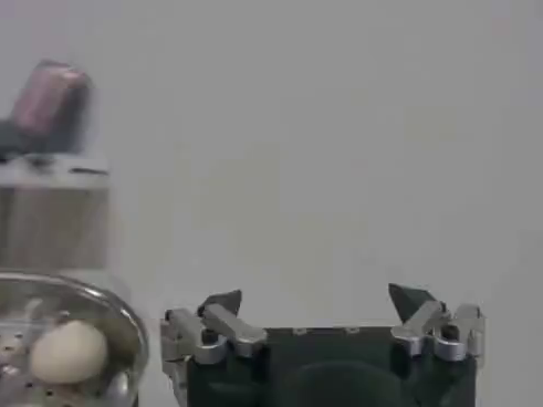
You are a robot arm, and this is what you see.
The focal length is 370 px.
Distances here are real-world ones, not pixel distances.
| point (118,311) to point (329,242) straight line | 27cm. |
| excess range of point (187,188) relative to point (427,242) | 17cm. |
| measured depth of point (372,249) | 45cm. |
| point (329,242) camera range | 48cm. |
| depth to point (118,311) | 44cm. |
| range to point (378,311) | 44cm. |
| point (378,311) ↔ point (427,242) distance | 10cm. |
